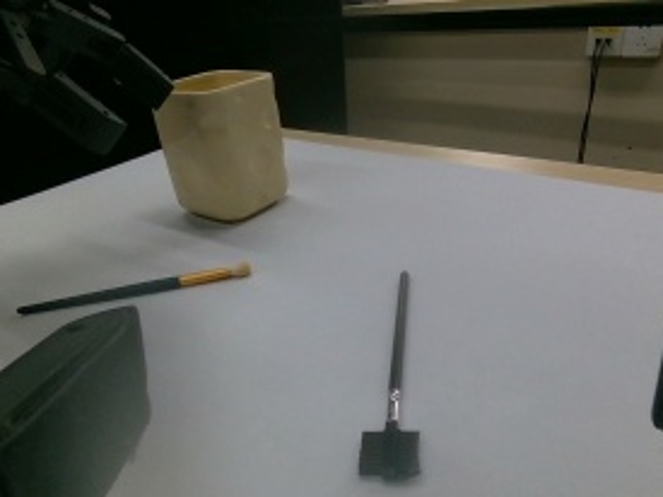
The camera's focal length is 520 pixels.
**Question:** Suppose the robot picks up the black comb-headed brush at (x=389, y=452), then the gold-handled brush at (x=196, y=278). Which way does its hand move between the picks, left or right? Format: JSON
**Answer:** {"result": "left"}

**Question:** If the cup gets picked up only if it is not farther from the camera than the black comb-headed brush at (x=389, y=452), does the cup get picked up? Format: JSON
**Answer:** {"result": "no"}

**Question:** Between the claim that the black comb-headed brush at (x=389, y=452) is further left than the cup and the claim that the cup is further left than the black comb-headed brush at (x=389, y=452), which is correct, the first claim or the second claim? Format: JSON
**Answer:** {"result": "the second claim"}

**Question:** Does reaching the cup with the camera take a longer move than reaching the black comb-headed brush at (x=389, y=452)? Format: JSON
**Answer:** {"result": "yes"}

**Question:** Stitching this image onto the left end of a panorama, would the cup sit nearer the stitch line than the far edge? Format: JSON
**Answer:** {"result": "no"}

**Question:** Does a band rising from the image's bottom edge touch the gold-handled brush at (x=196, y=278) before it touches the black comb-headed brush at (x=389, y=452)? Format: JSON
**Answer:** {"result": "no"}

